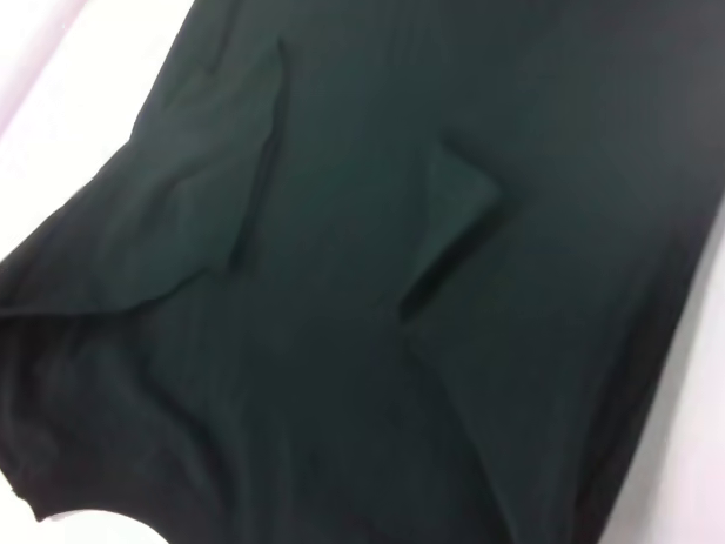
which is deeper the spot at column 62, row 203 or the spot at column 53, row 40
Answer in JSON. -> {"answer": "spot at column 53, row 40"}
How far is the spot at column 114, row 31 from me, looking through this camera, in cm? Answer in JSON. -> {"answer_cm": 68.1}
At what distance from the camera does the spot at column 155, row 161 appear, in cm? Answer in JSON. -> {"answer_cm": 51.2}
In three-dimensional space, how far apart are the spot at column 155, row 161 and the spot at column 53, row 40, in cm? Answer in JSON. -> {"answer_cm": 42.0}
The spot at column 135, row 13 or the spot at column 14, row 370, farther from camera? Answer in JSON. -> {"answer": "spot at column 135, row 13"}
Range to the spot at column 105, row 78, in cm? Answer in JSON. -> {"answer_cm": 64.0}
